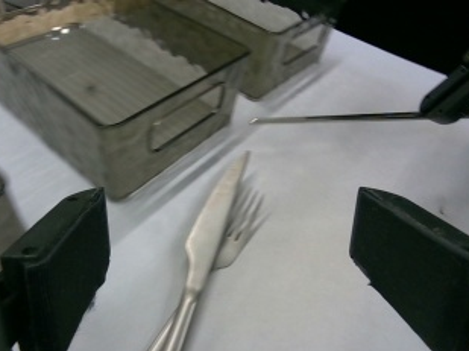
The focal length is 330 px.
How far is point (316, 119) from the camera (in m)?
0.345
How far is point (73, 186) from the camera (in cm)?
25.6
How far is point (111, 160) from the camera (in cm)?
21.4
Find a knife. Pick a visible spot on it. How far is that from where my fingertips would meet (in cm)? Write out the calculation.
Where the fingertips would meet: pixel (232, 204), depth ≈ 11.4 cm
Knife: pixel (213, 224), depth ≈ 22.7 cm
Ahead = object depth − fingertip depth = 22.7 − 11.4 = 11.3 cm
Right of the fingertips ≈ -0.4 cm
Down from the fingertips ≈ 2.1 cm
Distance = √(ahead² + right² + down²) = √(11.3² + (-0.4)² + 2.1²) = 11.5 cm
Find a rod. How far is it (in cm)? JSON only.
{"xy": [345, 117], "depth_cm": 34.4}
